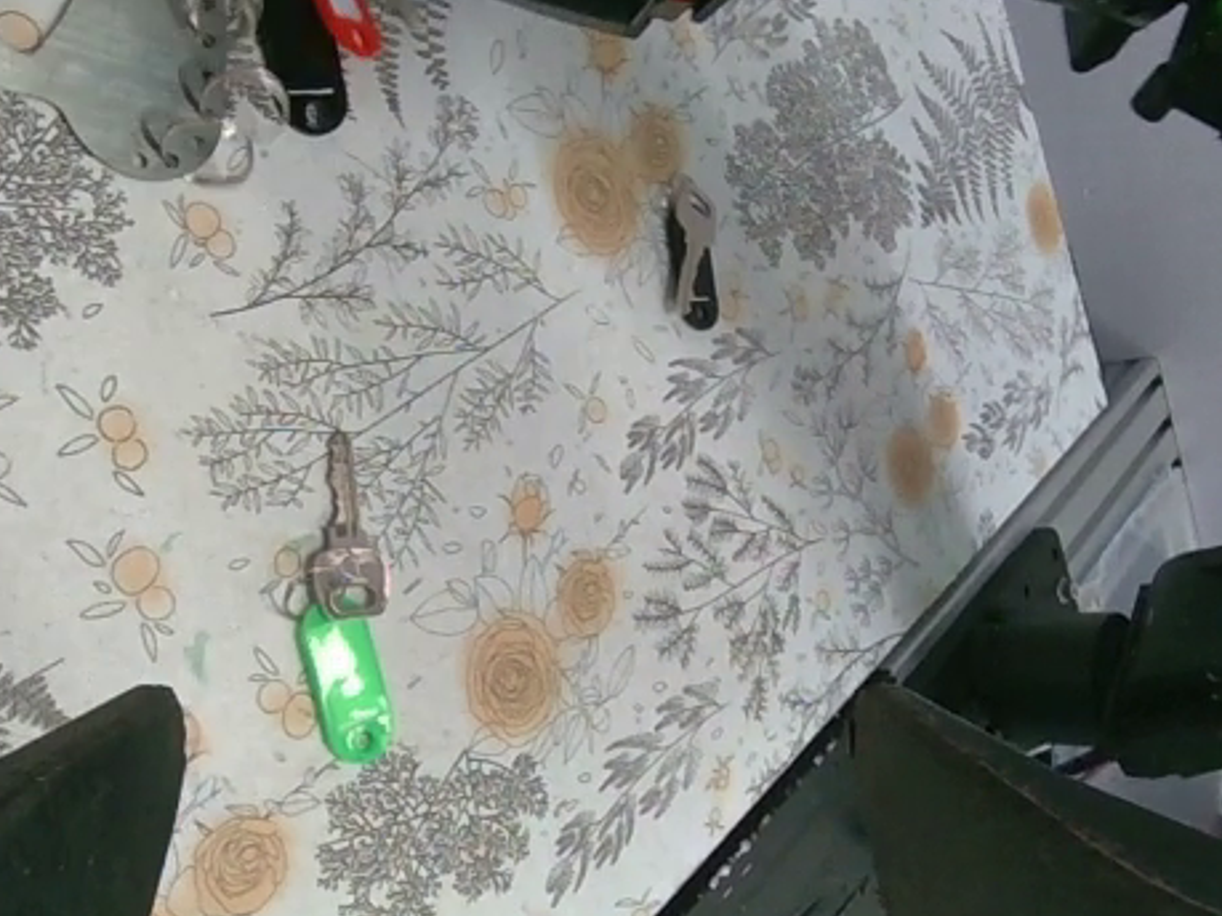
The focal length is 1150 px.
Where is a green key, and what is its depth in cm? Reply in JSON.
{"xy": [334, 640], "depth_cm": 32.1}
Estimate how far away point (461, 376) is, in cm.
35.9
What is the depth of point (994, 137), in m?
0.609
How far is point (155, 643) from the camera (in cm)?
28.9
